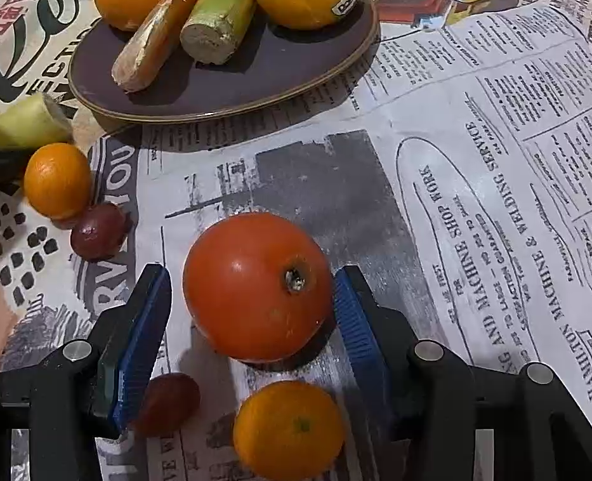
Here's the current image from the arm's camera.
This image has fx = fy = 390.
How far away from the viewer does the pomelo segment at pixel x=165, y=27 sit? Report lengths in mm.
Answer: The pomelo segment at pixel x=165, y=27 sits about 175 millimetres away.
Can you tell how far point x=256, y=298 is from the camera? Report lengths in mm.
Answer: I'd estimate 110 millimetres.
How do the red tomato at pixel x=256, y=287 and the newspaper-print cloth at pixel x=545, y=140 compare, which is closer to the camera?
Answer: That's the red tomato.
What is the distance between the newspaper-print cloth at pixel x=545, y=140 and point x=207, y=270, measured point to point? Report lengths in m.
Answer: I get 0.163 metres.
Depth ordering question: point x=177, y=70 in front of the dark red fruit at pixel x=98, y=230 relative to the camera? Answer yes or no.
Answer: no
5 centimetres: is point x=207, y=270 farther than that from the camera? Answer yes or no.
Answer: yes
